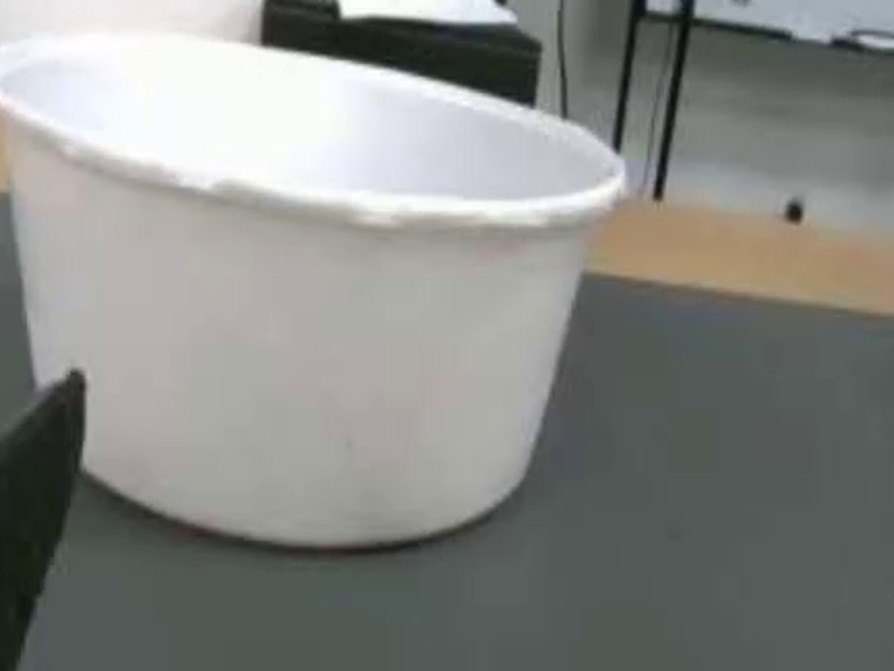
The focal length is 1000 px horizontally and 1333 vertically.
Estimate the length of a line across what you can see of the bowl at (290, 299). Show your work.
Physical span ≈ 18.5 cm
Edges: (18, 248), (561, 350)
Span in pixels = √((561 - 18)² + (350 - 248)²) = 552 px
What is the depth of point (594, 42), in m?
2.895
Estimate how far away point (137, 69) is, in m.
0.439
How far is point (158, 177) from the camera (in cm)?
27.2
